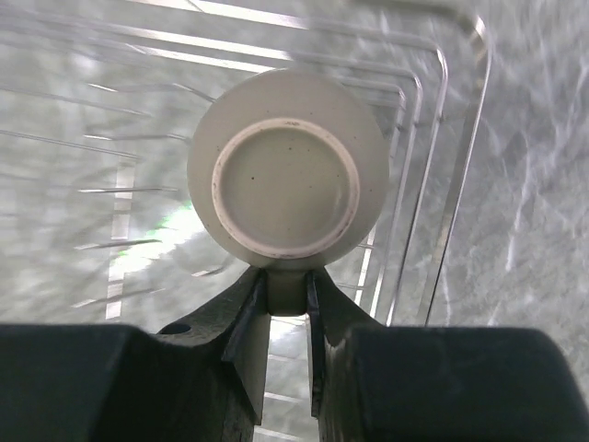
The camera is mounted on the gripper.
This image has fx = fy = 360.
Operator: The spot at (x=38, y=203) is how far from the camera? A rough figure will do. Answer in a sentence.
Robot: The depth is 287 millimetres.
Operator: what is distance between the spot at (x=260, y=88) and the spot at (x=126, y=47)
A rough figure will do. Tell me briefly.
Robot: About 219 millimetres apart.
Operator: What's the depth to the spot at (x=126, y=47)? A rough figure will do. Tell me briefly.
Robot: Estimated at 261 millimetres.
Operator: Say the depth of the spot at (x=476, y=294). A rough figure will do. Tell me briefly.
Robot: Roughly 261 millimetres from the viewpoint.
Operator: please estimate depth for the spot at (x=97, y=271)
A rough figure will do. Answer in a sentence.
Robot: The spot at (x=97, y=271) sits about 290 millimetres away.
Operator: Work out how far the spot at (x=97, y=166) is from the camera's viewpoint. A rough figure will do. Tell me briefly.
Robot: Looks like 277 millimetres.
